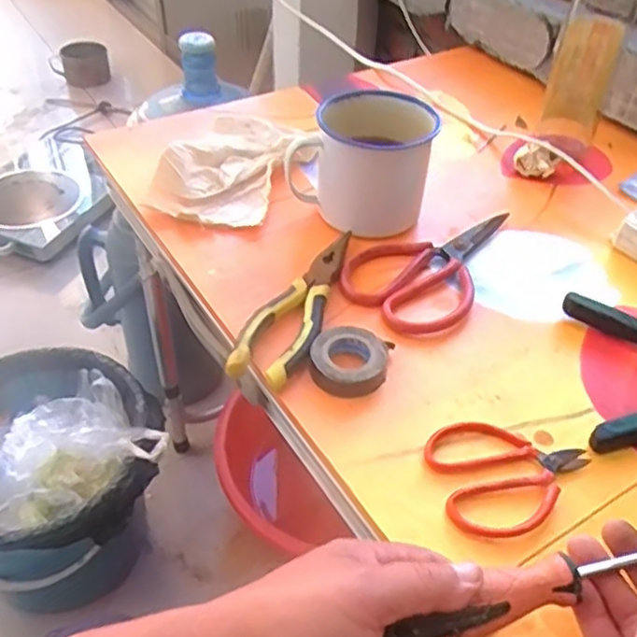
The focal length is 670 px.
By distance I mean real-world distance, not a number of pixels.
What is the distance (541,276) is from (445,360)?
0.458 feet

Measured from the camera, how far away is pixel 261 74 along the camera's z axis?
1.360 meters

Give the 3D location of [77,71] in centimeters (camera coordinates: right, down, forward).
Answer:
(-63.0, -64.7, 174.3)

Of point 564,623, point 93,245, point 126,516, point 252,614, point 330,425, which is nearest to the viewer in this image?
point 252,614

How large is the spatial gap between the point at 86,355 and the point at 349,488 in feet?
1.848

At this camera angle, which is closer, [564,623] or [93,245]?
[564,623]

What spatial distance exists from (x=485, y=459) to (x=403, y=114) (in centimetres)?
31.2

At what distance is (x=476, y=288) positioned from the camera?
552 millimetres

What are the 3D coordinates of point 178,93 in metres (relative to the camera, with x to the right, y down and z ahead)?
(-0.224, -0.361, 1.070)

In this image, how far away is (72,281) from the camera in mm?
1349

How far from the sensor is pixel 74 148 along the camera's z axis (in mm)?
1770

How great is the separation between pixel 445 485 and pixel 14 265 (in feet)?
3.934

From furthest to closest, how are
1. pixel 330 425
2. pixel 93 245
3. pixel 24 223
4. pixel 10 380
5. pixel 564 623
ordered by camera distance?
pixel 24 223 > pixel 93 245 > pixel 10 380 > pixel 330 425 > pixel 564 623

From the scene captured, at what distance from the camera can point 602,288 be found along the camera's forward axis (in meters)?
0.566

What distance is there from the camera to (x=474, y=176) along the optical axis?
2.260 feet

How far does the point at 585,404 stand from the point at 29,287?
1194 millimetres

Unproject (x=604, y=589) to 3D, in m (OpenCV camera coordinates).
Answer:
(0.149, 0.141, 0.347)

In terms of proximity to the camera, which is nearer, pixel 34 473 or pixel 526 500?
pixel 526 500

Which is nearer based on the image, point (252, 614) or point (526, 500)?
point (252, 614)

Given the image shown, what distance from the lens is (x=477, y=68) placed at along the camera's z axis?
861 millimetres

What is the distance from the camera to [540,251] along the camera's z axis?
1.968 ft

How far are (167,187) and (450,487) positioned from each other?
37.0 centimetres

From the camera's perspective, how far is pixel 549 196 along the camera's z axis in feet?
2.163
